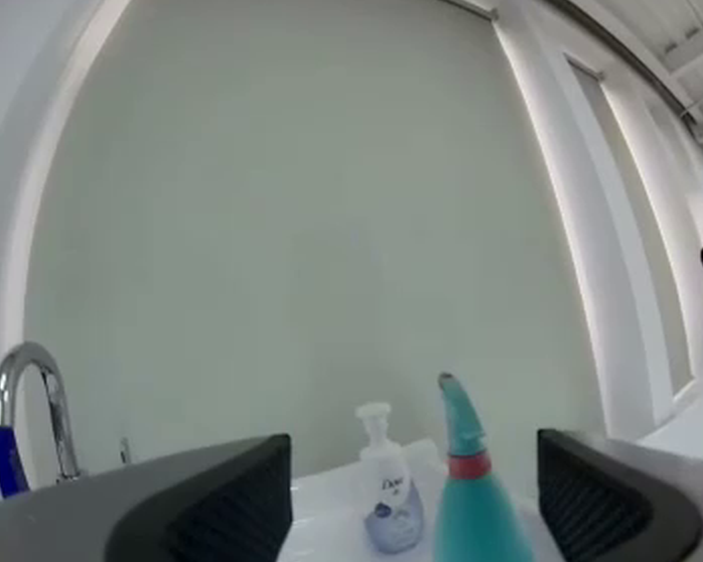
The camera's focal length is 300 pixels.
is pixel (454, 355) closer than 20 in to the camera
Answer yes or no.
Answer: No
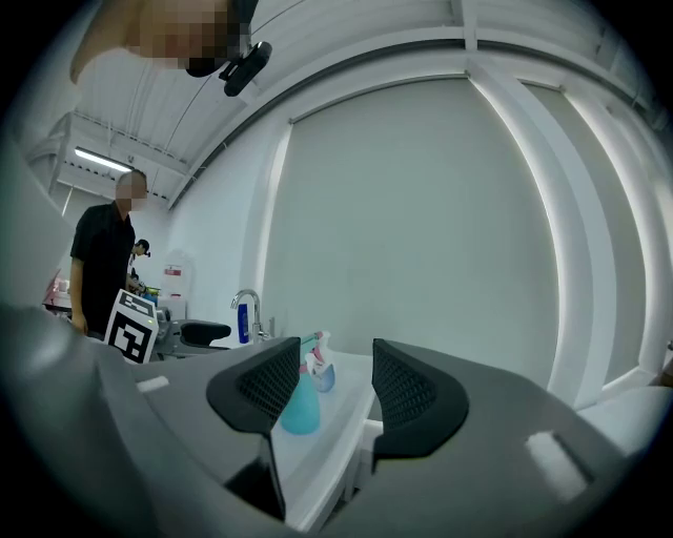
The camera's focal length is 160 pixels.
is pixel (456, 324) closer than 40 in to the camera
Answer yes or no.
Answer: Yes
